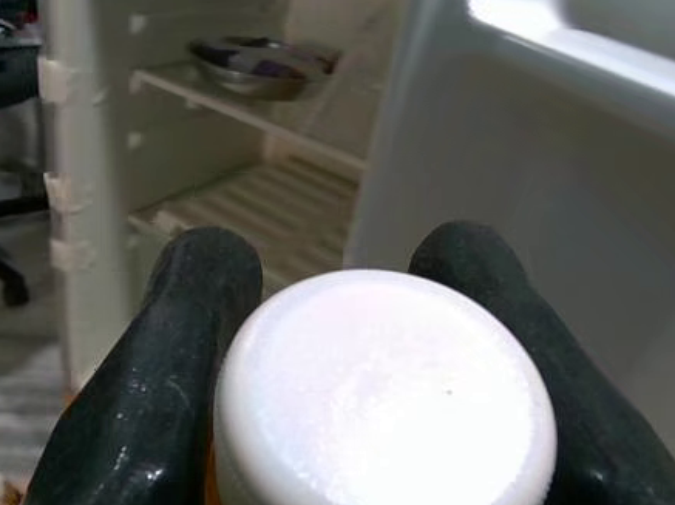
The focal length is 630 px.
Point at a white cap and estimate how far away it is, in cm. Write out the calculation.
Location: (383, 420)
Edge pixels: (215, 443), (555, 443)
Span in pixels = 555 − 215 = 340 px
Actual span ≈ 3.1 cm
Depth = focal length × actual span ÷ span in pixels = 630 × 3.1 ÷ 340 = 5.7 cm
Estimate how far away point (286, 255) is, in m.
0.682
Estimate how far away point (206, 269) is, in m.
0.083
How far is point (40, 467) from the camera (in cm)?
5.8
